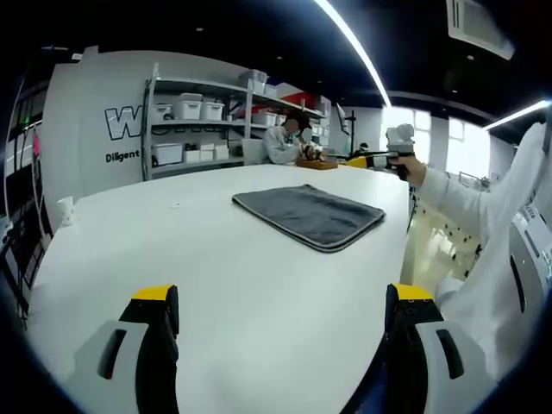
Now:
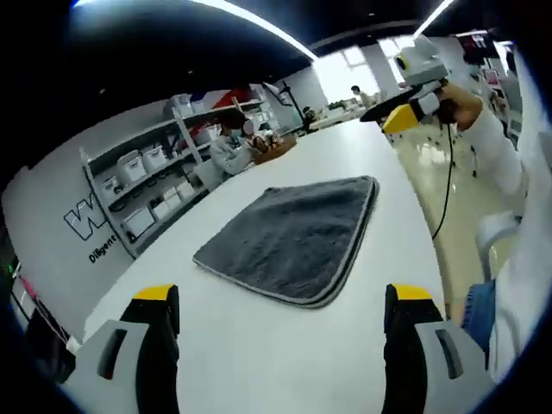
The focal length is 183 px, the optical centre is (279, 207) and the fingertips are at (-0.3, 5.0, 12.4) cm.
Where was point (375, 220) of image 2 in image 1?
[375, 232]
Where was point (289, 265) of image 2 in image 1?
[313, 226]
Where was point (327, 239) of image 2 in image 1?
[342, 225]
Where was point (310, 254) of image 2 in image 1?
[328, 227]
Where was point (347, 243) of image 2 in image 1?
[353, 231]
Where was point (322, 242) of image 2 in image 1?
[338, 225]
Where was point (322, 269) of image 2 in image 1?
[334, 235]
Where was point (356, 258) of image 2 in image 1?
[356, 240]
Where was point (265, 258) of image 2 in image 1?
[296, 217]
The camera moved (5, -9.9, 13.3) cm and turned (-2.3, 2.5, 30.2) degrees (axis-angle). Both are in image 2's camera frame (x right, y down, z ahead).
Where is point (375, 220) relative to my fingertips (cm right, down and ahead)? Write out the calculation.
Match in image 1: (375, 232)
Lens distortion: too large to triangulate
Depth by eye ~ 27.3 cm
Right of the camera ~ 16.0 cm
Down from the camera ~ 2.2 cm
Offset = (right, down, depth) - fingertips = (16.0, 2.2, 27.3) - (-0.3, 5.0, 12.4) = (16.3, -2.8, 14.9) cm
Between the fingers? no
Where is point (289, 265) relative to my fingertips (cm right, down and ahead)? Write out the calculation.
Match in image 1: (313, 226)
Lens distortion: small
With the camera's turn undone = (313, 226) rotated by (2.3, -2.5, -30.2) degrees = (308, 201)
Disparity in y = 201 - 265 = -64 px
Pixels from centre = 201 - 207 = -6 px
Depth = (focal length * move down - pixels from centre * move ahead) / disparity = (183 * (-9.9) - (-6) * 13.3) / (-64) = (-1811.7 - (-79.8)) / (-64) = -1731.9 / (-64) = 27.1 cm
Right of the camera ~ 1.5 cm
Down from the camera ~ 8.9 cm
Offset = (right, down, depth) - fingertips = (1.5, 8.9, 27.1) - (-0.3, 5.0, 12.4) = (1.8, 3.9, 14.7) cm
Between the fingers? no
